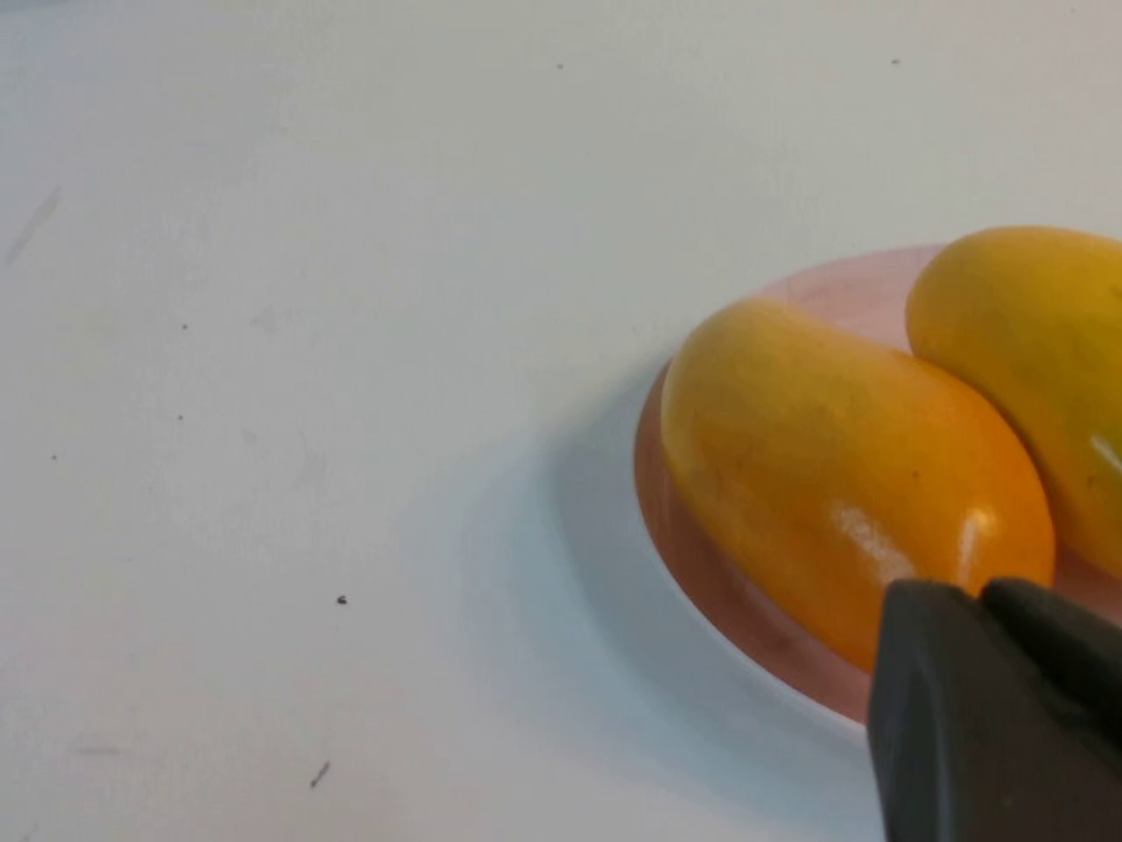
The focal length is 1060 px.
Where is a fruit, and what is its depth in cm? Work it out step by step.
Location: (844, 469)
Endpoints: (753, 582), (948, 375)
Apparent span = sqrt((948 - 753)**2 + (582 - 375)**2) = 284 px
True span ~ 6.4 cm
Depth = focal length * true span / apparent span = 1060 * 6.4 / 284 = 23.9 cm
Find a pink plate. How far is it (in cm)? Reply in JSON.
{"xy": [859, 293], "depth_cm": 33.3}
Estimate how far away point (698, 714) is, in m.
0.246
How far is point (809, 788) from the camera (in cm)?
22.9
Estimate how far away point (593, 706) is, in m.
0.251
